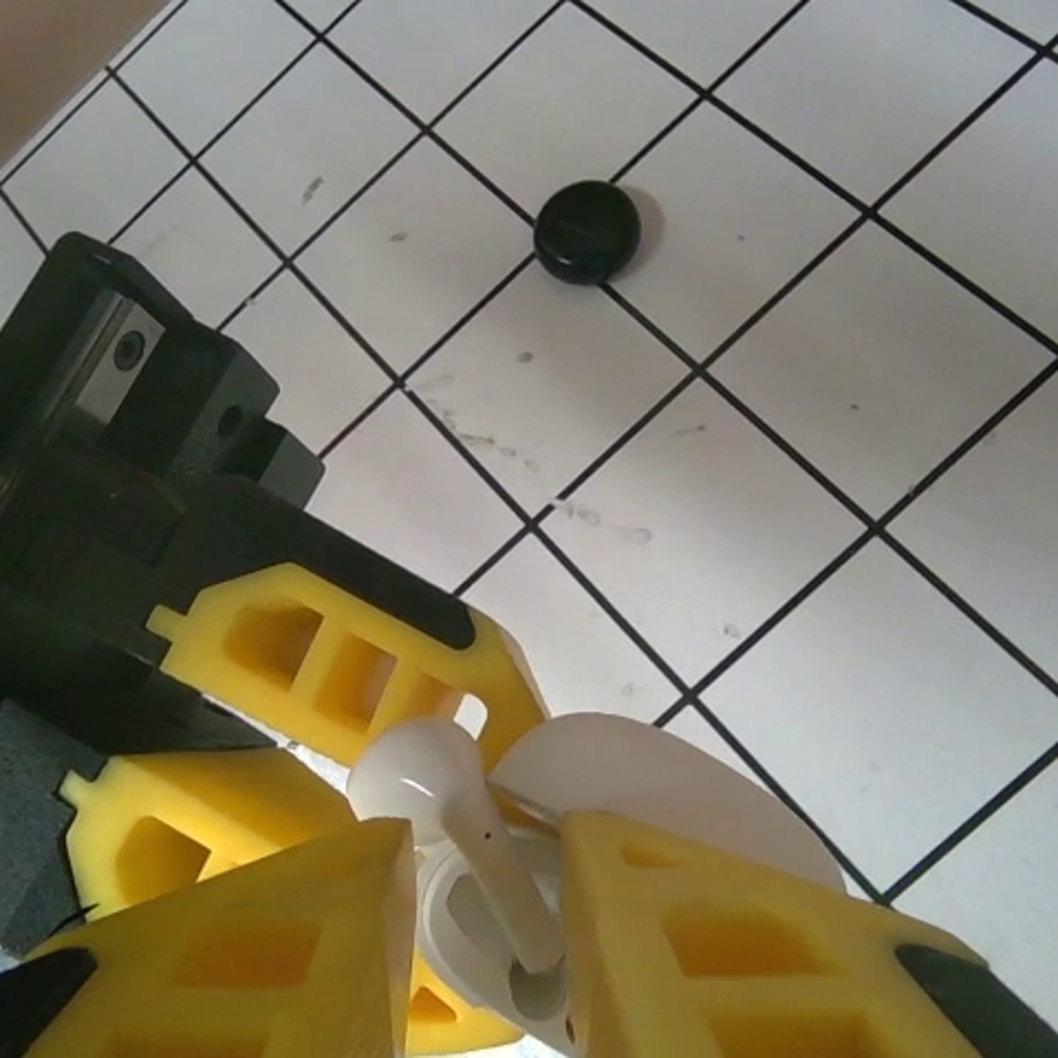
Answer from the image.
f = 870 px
Which would a tape measure from the camera show a smaller reading for, the round black disc near [587, 230] or the white earbud near [430, 785]?
Answer: The white earbud.
Towing the white earbud near [430, 785] and the round black disc near [587, 230] away from the lens together, is the round black disc near [587, 230] the trailing one?
Answer: No.
Picture a shutter sliding up over the image from the bottom. Which gets covered first: the white earbud near [430, 785] or the round black disc near [587, 230]?
Answer: The white earbud.
